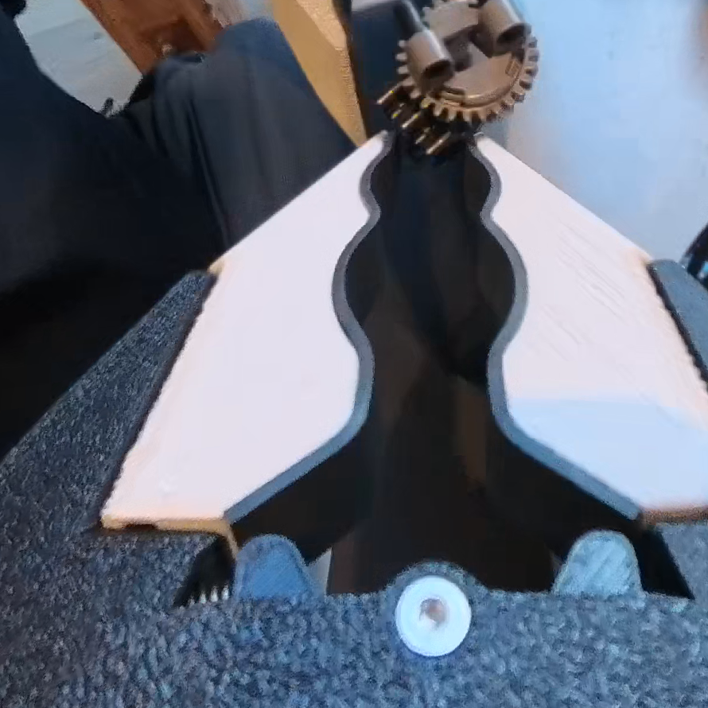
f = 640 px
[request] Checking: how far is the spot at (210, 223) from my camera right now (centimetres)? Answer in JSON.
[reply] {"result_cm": 34.4}
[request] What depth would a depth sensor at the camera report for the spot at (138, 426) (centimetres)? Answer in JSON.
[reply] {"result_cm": 7.9}
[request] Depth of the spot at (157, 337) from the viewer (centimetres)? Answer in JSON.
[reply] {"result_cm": 8.9}
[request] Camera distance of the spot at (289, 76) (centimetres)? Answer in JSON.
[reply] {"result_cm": 37.2}
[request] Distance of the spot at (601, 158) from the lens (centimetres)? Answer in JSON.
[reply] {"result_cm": 18.8}
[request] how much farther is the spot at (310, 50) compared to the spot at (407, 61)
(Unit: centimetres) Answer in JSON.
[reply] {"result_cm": 2.4}
